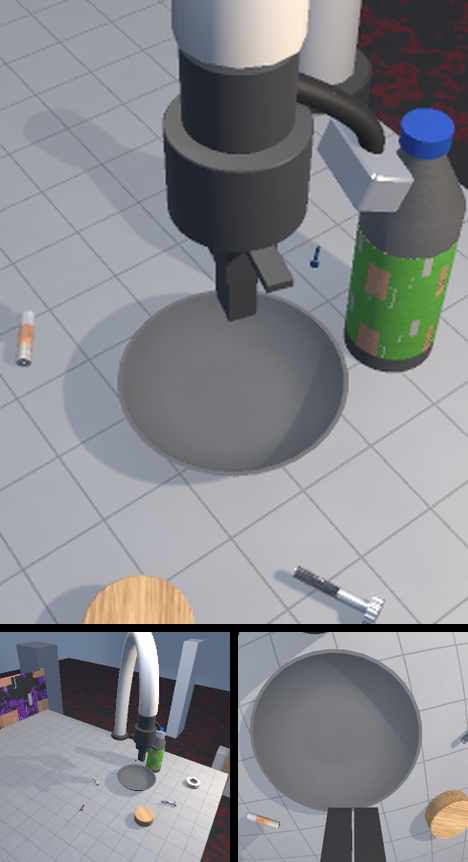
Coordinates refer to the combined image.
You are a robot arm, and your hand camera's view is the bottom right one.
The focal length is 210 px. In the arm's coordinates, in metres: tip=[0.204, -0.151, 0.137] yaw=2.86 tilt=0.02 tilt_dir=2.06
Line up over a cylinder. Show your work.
Cylinder: at (449, 814)
Spot straight below the gripper: (351, 734)
Error right in the picture ≈ 0.113 m
Error up in the picture ≈ -0.090 m
Picture right, in the arm's axes = (cos(yaw), sin(yaw)) = (cos(2.86), sin(2.86)) = (-0.961, 0.278)
Picture up, in the arm's axes = (-sin(yaw), cos(yaw)) = (-0.278, -0.961)
Move = error right * picture right + error up * picture up = 0.113 * (-0.961, 0.278) + (-0.090) * (-0.278, -0.961) = (-0.084, 0.118) m
Target = tip + move = (0.204, -0.151) + (-0.084, 0.118) = (0.120, -0.033) m
Length of the move = sqrt((-0.084)^2 + 0.118^2) = 0.145 m
Lined up before the move (within 0.02 m)? 0.145 >= 0.02, so no
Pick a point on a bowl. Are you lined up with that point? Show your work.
Bowl: at (335, 730)
Spot straight below the gripper: (351, 734)
Error right in the picture ≈ -0.015 m
Error up in the picture ≈ 0.005 m
Picture right, in the arm's axes = (cos(yaw), sin(yaw)) = (cos(2.86), sin(2.86)) = (-0.961, 0.278)
Picture up, in the arm's axes = (-sin(yaw), cos(yaw)) = (-0.278, -0.961)
Move = error right * picture right + error up * picture up = -0.015 * (-0.961, 0.278) + 0.005 * (-0.278, -0.961) = (0.013, -0.009) m
Target = tip + move = (0.204, -0.151) + (0.013, -0.009) = (0.217, -0.160) m
Length of the move = sqrt(0.013^2 + (-0.009)^2) = 0.016 m
Lined up (within 0.02 m)? 0.016 < 0.02, so yes
